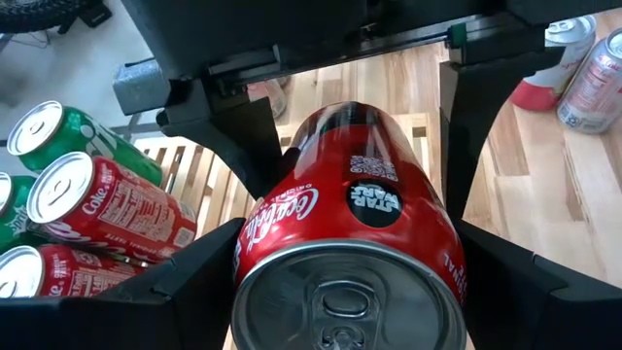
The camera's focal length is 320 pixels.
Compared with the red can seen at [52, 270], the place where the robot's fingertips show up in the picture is higher.
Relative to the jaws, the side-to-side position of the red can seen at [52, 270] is 17 centimetres left.
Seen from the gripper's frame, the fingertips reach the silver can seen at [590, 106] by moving 33 centimetres right, 1 centimetre up and 29 centimetres forward.
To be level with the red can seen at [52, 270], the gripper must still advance 6 centimetres.
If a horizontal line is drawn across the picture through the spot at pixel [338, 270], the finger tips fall above it.
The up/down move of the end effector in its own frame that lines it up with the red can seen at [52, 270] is 6 centimetres down.
